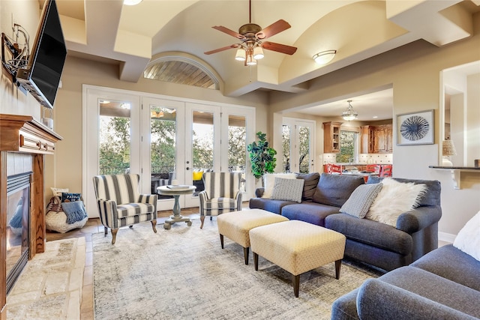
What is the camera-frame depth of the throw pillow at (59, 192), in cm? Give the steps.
Edges: (50, 189), (68, 190)
Actual size across the line of sight ~ 29.2 cm
Size in the image = sqrt((68 - 50)**2 + (190 - 189)**2) = 18 px
Focal length ~ 250 px
Depth = focal length * actual size / size in the image = 250 * 29.2 / 18 = 405.6 cm
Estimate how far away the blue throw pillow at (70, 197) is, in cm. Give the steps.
Edges: (61, 197), (81, 196)
Actual size across the line of sight ~ 32.0 cm
Size in the image = sqrt((81 - 61)**2 + (197 - 196)**2) = 20 px
Depth = focal length * actual size / size in the image = 250 * 32.0 / 20 = 400.0 cm
